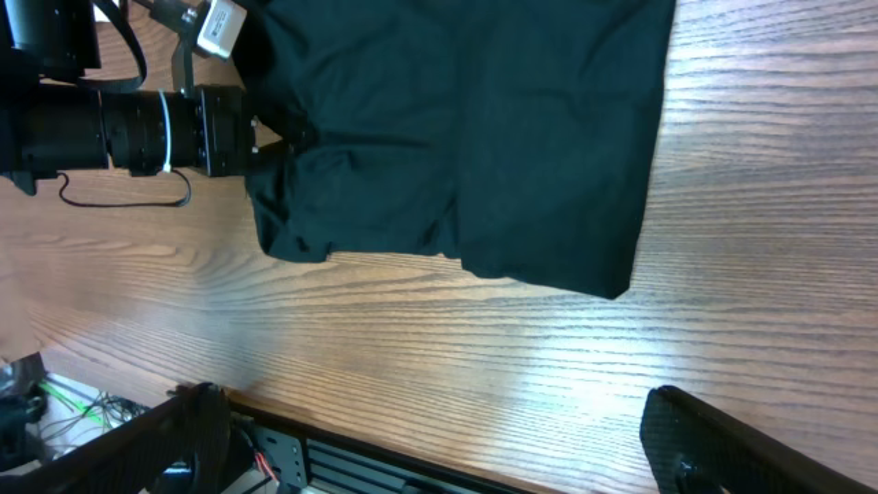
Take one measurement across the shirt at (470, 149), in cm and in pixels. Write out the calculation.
Real size ≈ 28.4 cm
Edges: (294, 149), (653, 149)
Apparent size = 653 - 294 = 359 px
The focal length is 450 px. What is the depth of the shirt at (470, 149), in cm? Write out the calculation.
Distance = focal length * real size / apparent size = 450 * 28.4 / 359 = 35.6 cm
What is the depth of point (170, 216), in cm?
54.3
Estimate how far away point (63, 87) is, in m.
0.279
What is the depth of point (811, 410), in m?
0.292
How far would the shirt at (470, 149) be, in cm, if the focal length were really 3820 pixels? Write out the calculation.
Distance = focal length * real size / apparent size = 3820 * 28.4 / 359 = 302.2 cm
